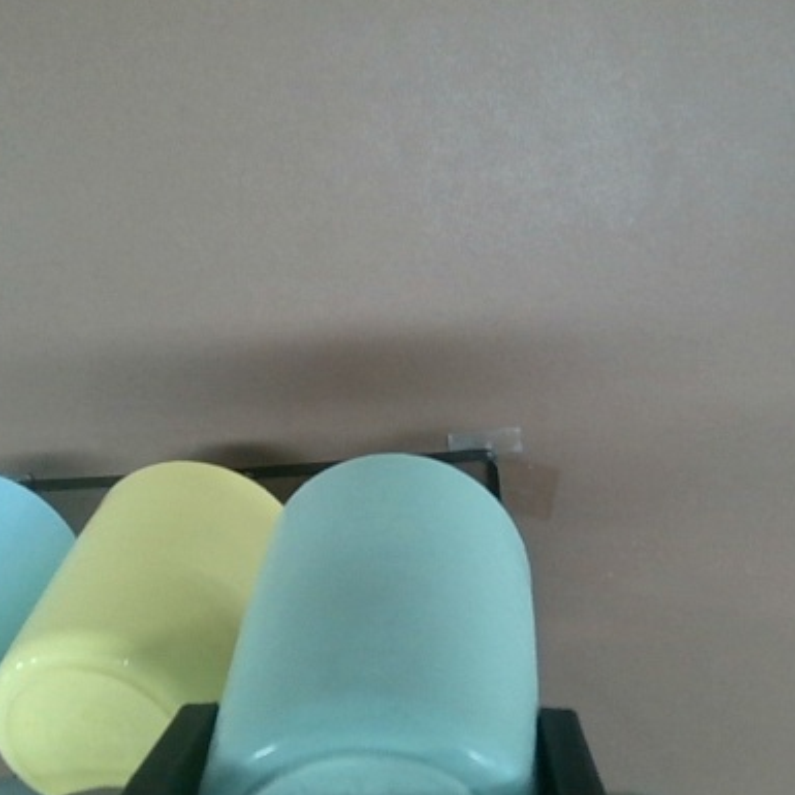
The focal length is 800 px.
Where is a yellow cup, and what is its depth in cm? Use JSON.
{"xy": [126, 639], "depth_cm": 19.0}
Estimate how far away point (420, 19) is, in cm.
29.6
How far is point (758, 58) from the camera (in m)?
0.297
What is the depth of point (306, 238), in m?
0.318
